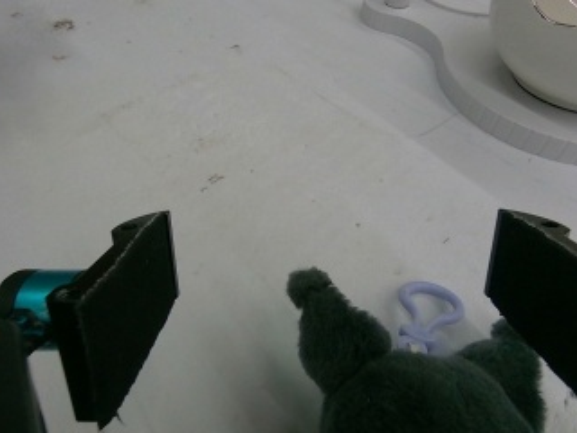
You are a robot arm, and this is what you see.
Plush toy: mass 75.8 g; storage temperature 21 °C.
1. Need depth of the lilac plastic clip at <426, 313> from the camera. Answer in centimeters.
16.6
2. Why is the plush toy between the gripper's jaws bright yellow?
It is dark green-grey, not yellow.
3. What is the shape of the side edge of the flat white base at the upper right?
Wavy and curved
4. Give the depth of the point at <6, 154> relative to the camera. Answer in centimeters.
23.2
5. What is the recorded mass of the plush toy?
The recorded mass of the plush toy is 75.8 g.
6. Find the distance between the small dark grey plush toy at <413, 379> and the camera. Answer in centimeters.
10.5
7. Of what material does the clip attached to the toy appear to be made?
Plastic
